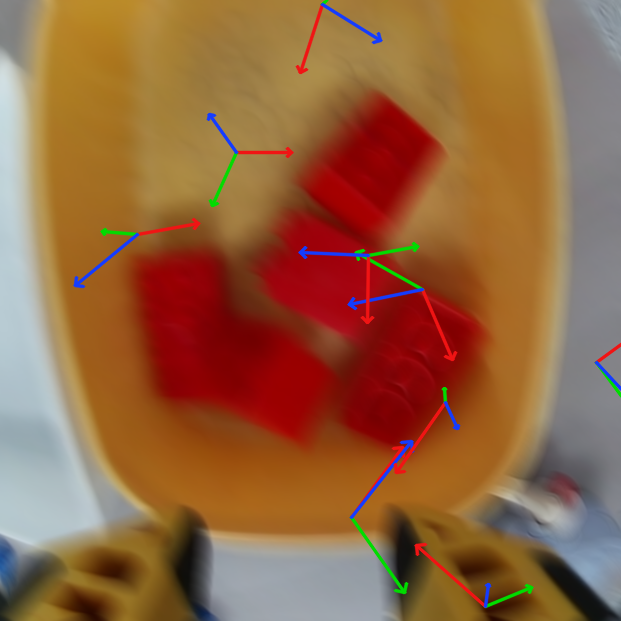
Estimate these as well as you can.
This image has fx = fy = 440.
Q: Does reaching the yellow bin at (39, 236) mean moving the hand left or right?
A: left
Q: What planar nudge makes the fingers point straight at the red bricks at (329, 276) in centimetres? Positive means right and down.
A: (0.7, -3.2)
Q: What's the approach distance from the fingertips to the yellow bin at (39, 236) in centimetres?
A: 6.0
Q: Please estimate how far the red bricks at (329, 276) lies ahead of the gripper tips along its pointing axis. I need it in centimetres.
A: 7.4
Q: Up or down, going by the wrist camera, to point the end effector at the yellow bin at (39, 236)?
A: up
